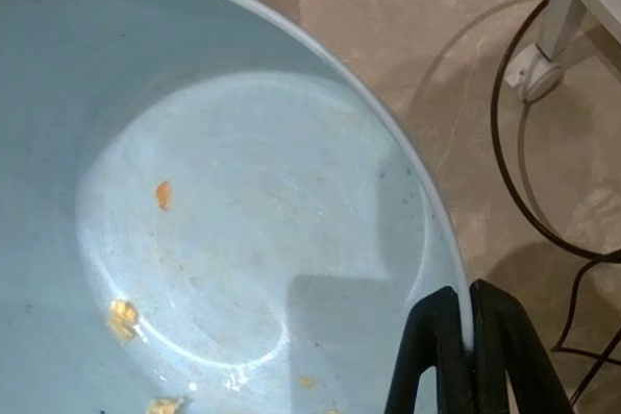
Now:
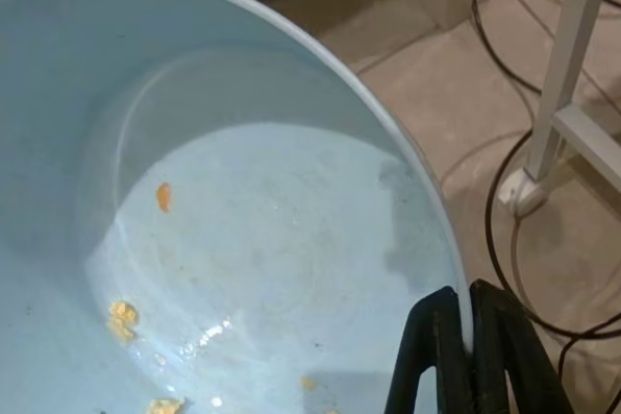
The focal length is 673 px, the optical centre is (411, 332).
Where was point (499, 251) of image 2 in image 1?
[505, 144]
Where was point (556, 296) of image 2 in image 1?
[568, 197]
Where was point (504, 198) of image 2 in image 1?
[513, 81]
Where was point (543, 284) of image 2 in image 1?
[553, 182]
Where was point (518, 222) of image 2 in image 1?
[527, 108]
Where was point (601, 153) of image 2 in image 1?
out of view
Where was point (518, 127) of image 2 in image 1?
out of view
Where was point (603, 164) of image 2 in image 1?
out of view
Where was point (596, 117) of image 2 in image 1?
out of view
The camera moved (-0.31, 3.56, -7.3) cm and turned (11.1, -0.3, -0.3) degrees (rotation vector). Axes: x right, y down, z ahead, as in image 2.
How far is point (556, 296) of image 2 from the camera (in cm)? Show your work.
Same point in image 1: (568, 197)
Lens distortion: small
Corrected for the turn = (568, 197) rotated by (-11.1, 0.3, 0.3) degrees = (569, 330)
Parallax in y = 330 - 296 = 34 px
Pixels from centre = 330 - 332 = -2 px
Depth = (focal length · move down - pixels from centre · move ahead) / parallax = (673 · 3.56 - (-2) · (-7.3)) / 34 = (2395.88 - 14.6) / 34 = 2381.28 / 34 = 70.0 cm
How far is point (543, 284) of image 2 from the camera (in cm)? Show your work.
Same point in image 1: (553, 182)
Lens distortion: small
Corrected for the turn = (553, 182) rotated by (-11.1, 0.3, 0.3) degrees = (554, 315)
Parallax in y = 315 - 284 = 31 px
Pixels from centre = 315 - 332 = -17 px
Depth = (focal length · move down - pixels from centre · move ahead) / parallax = (673 · 3.56 - (-17) · (-7.3)) / 31 = (2395.88 - 124.1) / 31 = 2271.78 / 31 = 73.3 cm
